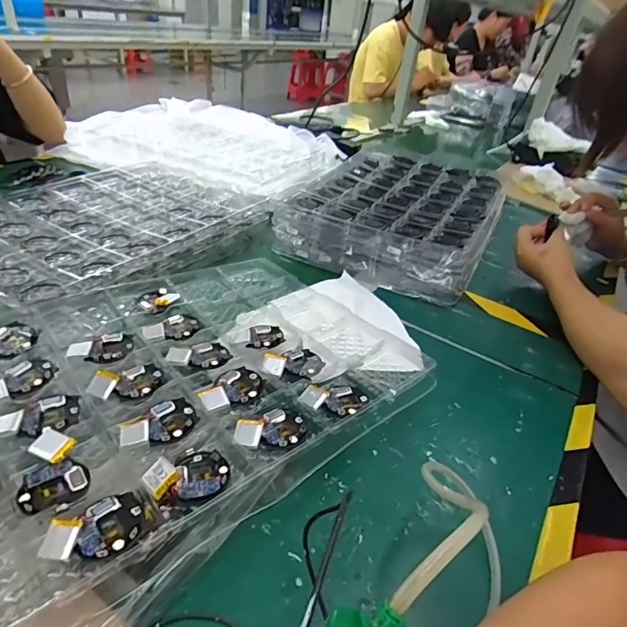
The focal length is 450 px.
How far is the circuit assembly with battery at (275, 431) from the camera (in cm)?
36.3
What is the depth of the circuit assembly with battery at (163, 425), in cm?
35.6
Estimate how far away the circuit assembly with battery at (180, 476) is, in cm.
31.8
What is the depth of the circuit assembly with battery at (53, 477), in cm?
31.1
